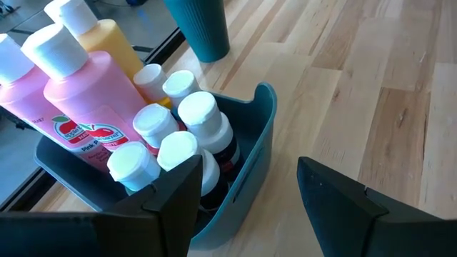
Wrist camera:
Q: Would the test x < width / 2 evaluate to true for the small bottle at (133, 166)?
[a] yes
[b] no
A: a
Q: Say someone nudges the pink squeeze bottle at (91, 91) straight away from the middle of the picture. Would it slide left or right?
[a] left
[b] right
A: a
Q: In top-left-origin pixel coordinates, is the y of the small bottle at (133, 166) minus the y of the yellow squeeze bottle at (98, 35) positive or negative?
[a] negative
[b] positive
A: b
